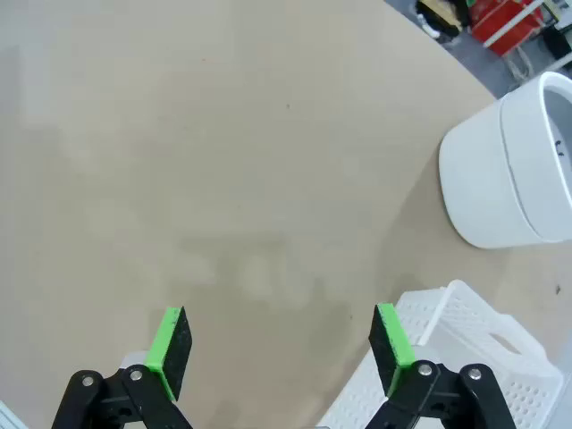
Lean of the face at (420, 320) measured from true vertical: 8 deg
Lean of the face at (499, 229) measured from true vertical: 1 deg
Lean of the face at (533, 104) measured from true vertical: 5 deg
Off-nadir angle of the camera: 14 deg
